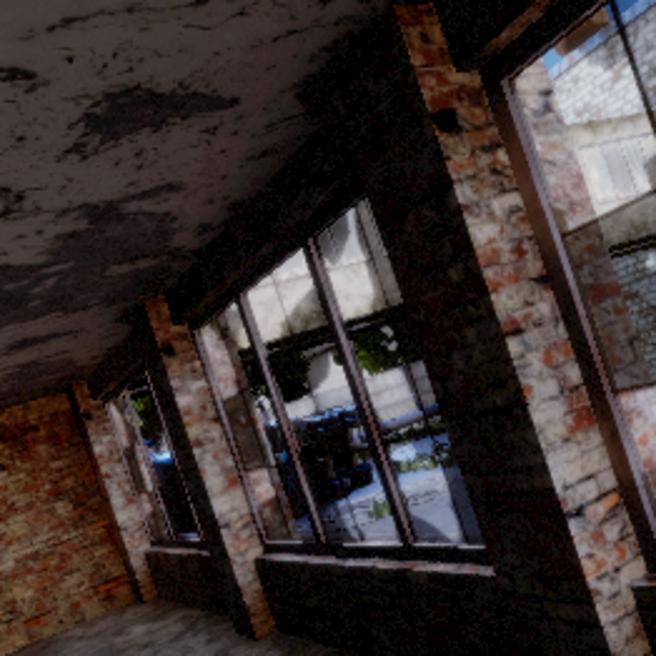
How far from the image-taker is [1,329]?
6517 mm

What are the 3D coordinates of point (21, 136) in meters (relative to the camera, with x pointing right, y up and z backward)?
(-1.23, 0.75, -3.34)

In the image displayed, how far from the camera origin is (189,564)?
357 inches

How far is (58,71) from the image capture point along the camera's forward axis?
2.94m

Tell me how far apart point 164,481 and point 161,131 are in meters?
18.8

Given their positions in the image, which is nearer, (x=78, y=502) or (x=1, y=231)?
(x=1, y=231)

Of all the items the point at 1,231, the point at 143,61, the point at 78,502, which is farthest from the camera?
the point at 78,502

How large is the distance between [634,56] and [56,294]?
23.6 m

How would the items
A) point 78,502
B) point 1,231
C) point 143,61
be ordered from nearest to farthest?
point 143,61 → point 1,231 → point 78,502

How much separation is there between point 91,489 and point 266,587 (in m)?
5.38

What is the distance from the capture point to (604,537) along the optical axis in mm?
3152

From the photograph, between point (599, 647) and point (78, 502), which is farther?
point (78, 502)

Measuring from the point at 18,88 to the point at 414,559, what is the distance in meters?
3.37

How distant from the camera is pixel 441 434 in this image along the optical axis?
123 feet

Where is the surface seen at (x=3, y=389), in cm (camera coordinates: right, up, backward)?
(-384, -78, -960)

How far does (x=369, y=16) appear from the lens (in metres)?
3.32

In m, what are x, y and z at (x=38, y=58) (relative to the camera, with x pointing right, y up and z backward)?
(-0.97, 0.89, -2.82)

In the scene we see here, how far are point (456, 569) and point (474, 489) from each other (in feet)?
3.08

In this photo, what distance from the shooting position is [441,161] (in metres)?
3.26

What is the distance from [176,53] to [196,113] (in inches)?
23.4

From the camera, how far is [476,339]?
3.32 m

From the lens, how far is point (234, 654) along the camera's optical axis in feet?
22.1
